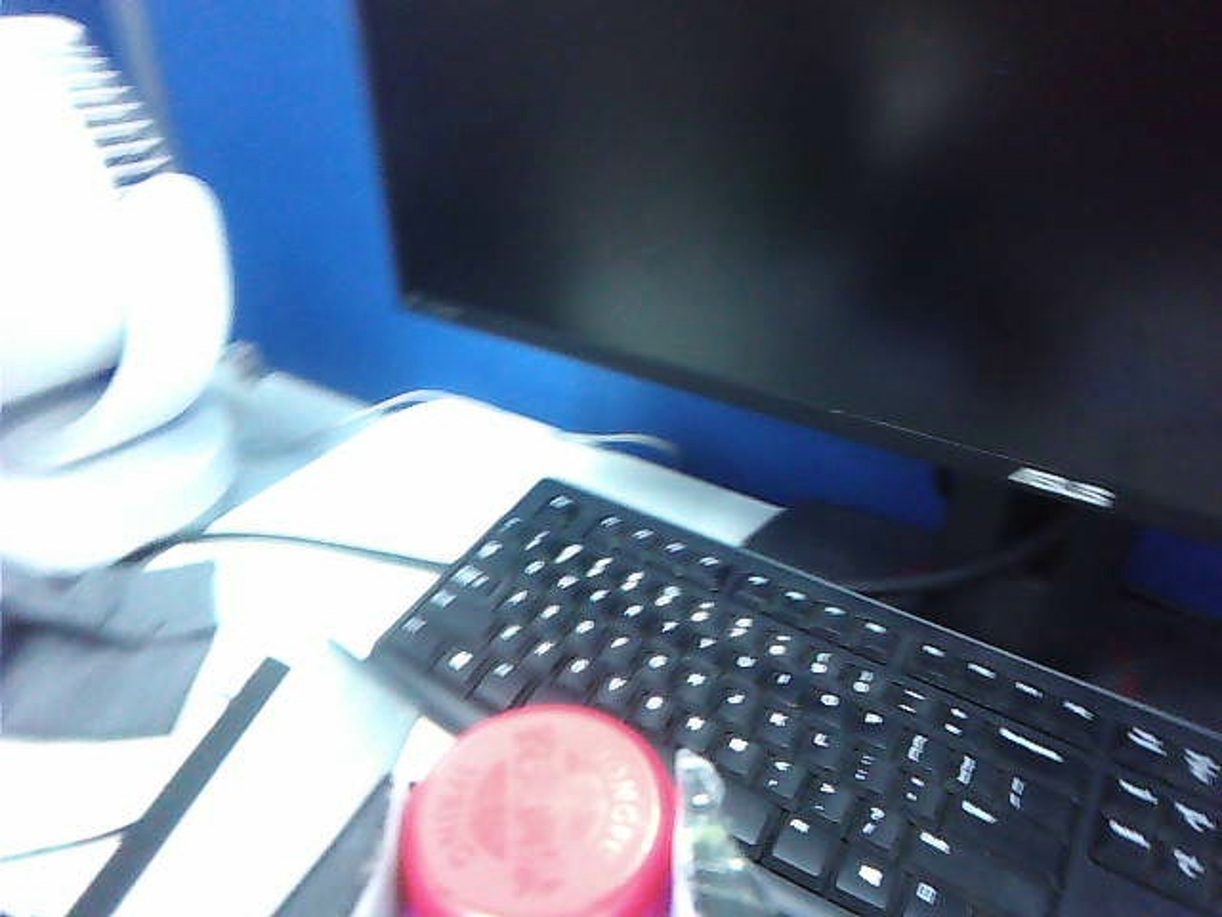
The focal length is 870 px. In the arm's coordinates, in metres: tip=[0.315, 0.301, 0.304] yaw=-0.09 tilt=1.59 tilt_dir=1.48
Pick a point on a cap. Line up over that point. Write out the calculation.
Cap: pixel (537, 810)
Going straight down, the gripper lands at: (541, 794)
Gap right in the picture ≈ 0.001 m
Gap up in the picture ≈ -0.007 m
Picture right, in the arm's axes = (cos(yaw), sin(yaw)) = (cos(-0.09), sin(-0.09)) = (0.996, -0.090)
Picture up, in the arm's axes = (-sin(yaw), cos(yaw)) = (0.090, 0.996)
Move = gap right * picture right + gap up * picture up = 0.001 * (0.996, -0.090) + (-0.007) * (0.090, 0.996) = (0.000, -0.007) m
New position = tip + move = (0.315, 0.301) + (0.000, -0.007) = (0.315, 0.294) m
Length of the move = sqrt(0.000^2 + (-0.007)^2) = 0.007 m
Lined up already (within 0.02 m)? 0.007 < 0.02, so yes
